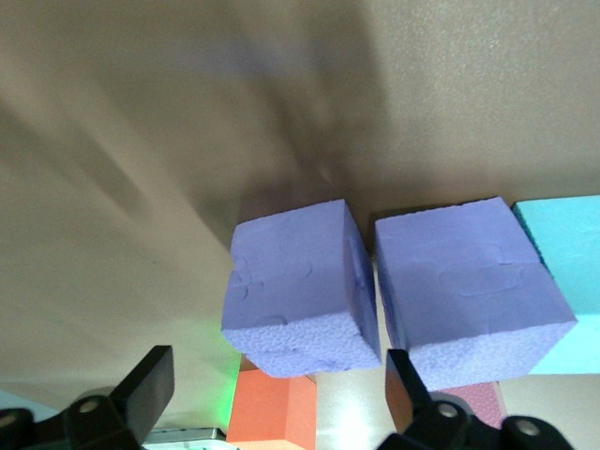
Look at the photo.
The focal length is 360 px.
Prompt: How should I move — left/right, up/down — so the gripper aims at the end purple block? Use millimeters.
Response: 9 mm to the right and 40 mm up, then it's aligned.

